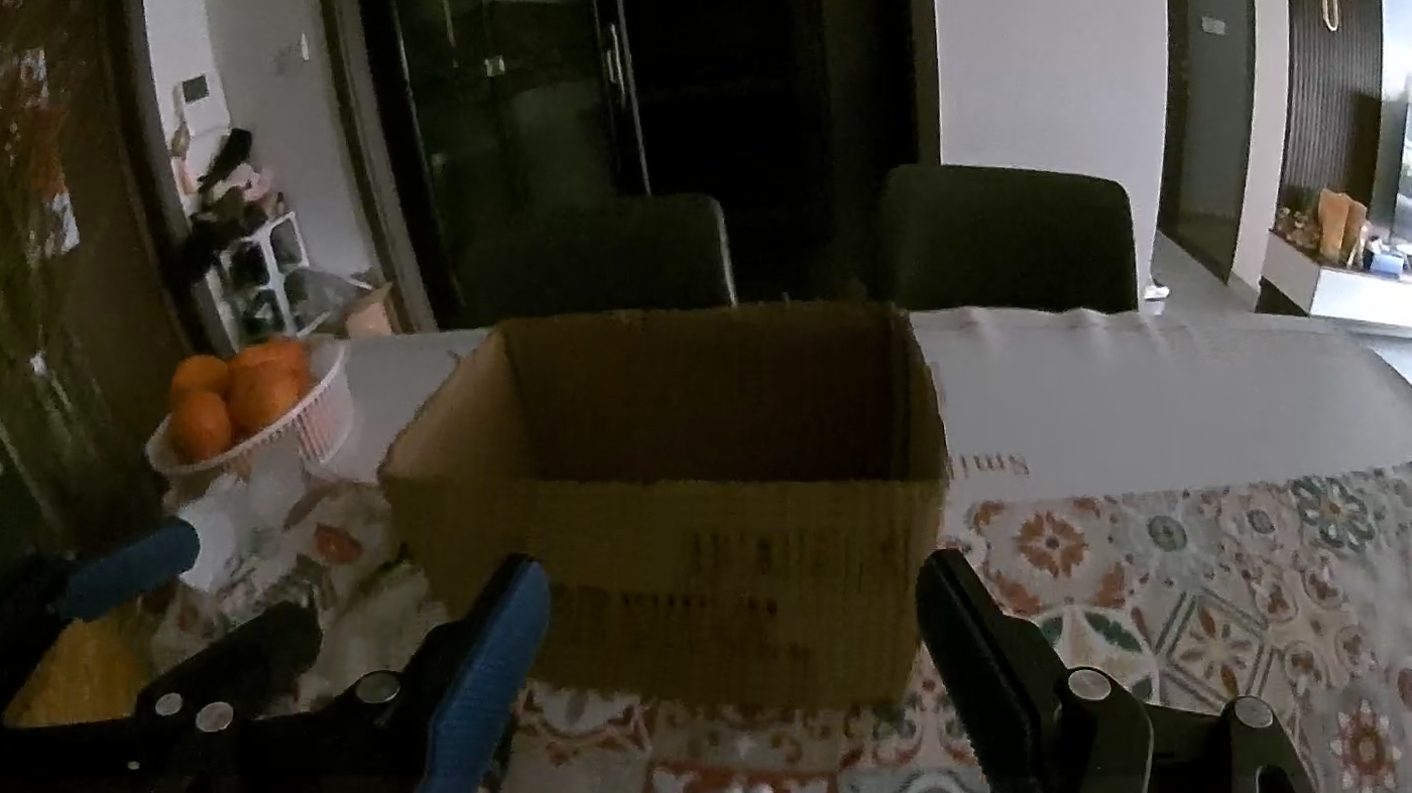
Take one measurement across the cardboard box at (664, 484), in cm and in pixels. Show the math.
True span ≈ 20.0 cm
Edge pixels: (664, 312), (664, 696)
Span in the image = 696 − 312 = 384 px
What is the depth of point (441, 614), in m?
0.354
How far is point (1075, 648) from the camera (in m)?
0.282
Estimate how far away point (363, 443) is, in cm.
53.5
